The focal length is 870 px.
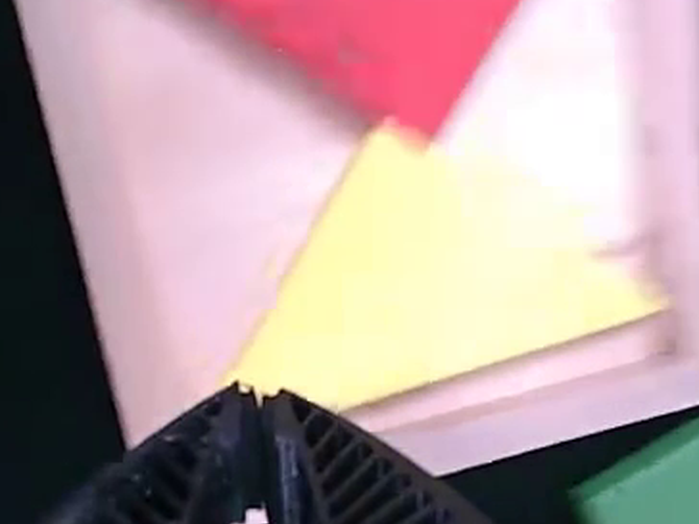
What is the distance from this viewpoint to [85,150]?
0.521ft

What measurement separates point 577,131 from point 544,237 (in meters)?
0.02

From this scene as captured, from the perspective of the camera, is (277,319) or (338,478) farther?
(277,319)

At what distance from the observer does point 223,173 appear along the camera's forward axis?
0.17m

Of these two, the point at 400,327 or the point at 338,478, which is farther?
the point at 400,327

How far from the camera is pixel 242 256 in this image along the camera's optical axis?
16.8 cm

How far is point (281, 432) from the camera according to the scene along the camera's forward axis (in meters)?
0.12

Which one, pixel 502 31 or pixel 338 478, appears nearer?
pixel 338 478

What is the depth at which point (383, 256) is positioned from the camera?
0.17 m

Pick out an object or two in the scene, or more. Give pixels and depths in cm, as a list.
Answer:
- yellow triangle [444,290]: 17.8 cm
- green square [684,523]: 18.4 cm

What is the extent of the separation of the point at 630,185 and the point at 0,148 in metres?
0.12

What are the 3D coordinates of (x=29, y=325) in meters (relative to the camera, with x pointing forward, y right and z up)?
(0.162, -0.060, -0.012)

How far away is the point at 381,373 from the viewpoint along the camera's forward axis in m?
0.18

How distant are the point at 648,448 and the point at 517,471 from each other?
2.9cm

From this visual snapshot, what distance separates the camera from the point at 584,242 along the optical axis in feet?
0.60

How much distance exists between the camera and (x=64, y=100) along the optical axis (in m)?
0.16

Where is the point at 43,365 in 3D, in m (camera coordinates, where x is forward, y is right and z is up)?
(0.163, -0.058, -0.020)

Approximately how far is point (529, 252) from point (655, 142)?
35mm
